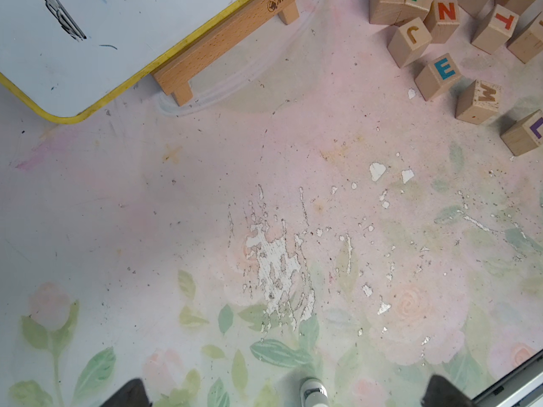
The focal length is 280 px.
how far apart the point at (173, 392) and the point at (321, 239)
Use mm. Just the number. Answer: 206
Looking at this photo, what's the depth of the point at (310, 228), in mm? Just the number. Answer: 306
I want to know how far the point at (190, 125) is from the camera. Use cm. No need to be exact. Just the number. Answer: 33
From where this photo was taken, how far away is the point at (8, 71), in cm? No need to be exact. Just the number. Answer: 23
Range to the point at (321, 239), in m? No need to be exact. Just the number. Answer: 0.30
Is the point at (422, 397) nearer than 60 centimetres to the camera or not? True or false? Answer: true
